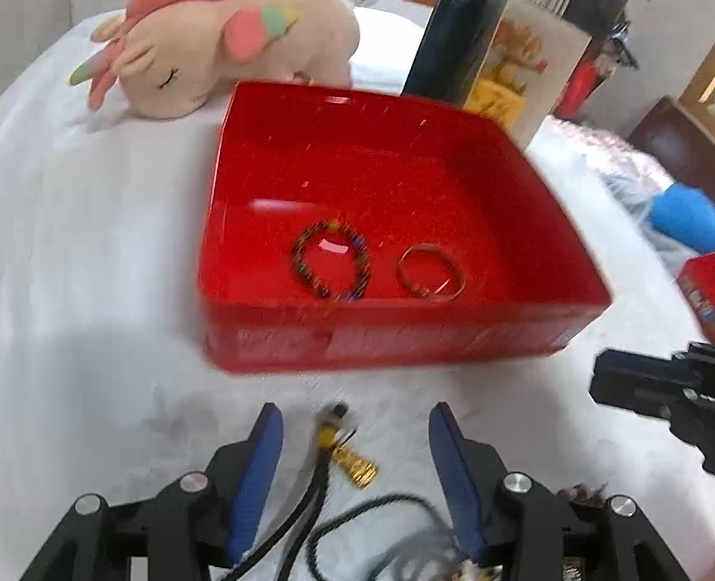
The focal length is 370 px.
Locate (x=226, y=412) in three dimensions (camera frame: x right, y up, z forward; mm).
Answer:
(-68, -63, 177)

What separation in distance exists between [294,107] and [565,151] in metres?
0.47

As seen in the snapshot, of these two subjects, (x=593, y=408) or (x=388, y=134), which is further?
(x=388, y=134)

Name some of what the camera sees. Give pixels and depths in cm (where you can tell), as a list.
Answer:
- black cord necklace [312,507]
- gold pendant [354,471]: 17.3 cm
- gold bangle [430,274]
- red tray [391,343]: 18.6 cm
- pink unicorn plush [227,40]: 26.4 cm
- dark beaded bracelet [331,268]

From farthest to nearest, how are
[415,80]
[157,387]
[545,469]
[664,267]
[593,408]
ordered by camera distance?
[664,267], [415,80], [593,408], [545,469], [157,387]

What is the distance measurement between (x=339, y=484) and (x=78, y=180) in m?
0.32

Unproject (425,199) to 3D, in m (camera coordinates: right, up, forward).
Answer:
(0.061, 0.083, 0.326)

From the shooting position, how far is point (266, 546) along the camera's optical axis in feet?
0.46

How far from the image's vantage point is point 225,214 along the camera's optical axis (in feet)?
0.85

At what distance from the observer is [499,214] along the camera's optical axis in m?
0.32

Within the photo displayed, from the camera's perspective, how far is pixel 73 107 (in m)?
0.32

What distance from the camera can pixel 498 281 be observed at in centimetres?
28.5

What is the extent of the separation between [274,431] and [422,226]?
0.23m

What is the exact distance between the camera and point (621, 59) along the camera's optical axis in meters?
1.53

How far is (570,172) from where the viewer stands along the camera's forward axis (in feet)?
1.57

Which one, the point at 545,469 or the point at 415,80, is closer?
the point at 545,469

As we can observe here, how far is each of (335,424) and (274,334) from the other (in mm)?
58

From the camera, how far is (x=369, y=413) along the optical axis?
19.6 centimetres
